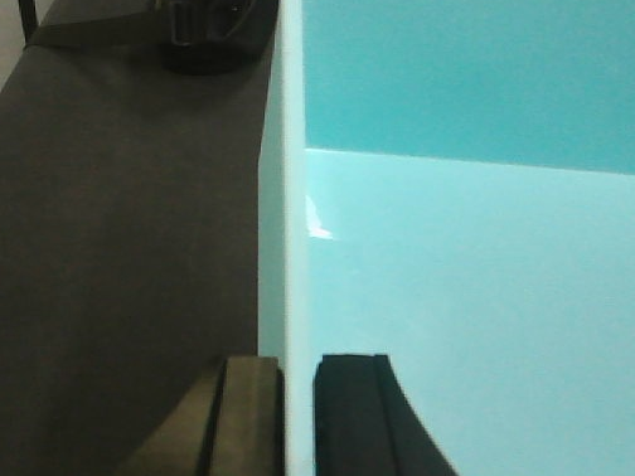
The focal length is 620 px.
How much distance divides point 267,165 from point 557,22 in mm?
114

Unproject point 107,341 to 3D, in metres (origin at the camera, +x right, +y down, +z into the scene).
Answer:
(-0.176, 0.087, 0.519)

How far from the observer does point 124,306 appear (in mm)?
553

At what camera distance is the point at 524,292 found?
234mm

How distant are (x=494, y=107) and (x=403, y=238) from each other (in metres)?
0.060

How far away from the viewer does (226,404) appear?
8.9 centimetres

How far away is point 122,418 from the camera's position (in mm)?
460

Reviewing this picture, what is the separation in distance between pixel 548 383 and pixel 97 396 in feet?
1.142

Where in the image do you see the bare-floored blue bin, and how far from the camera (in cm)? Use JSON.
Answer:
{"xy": [504, 323], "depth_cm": 22.8}

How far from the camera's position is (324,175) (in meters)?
0.239

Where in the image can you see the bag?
(216, 8)

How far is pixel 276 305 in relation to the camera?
0.402 ft

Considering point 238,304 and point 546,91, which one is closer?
point 546,91

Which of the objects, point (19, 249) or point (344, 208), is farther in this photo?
point (19, 249)

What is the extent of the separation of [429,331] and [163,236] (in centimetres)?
44.7

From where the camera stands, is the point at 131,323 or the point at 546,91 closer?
the point at 546,91

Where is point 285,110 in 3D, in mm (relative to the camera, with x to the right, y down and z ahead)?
(-6, -25, 121)

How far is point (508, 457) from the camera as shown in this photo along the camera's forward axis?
0.207 meters

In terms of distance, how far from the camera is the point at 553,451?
0.212 meters
